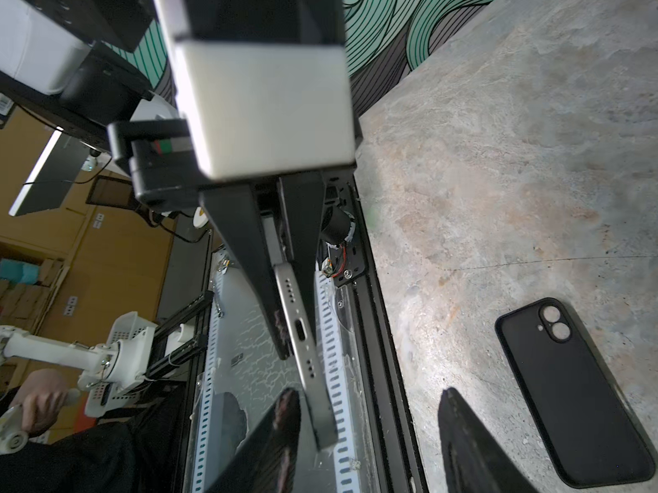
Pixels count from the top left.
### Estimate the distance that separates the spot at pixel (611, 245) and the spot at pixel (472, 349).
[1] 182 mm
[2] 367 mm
1

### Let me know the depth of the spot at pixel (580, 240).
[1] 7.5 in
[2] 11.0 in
2

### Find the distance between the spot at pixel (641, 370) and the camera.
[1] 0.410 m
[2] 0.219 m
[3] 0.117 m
2

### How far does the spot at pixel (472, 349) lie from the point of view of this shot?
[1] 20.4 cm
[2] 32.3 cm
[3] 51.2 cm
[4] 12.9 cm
2

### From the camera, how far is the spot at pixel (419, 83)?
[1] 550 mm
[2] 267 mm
1

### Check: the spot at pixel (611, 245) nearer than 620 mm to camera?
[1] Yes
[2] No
1

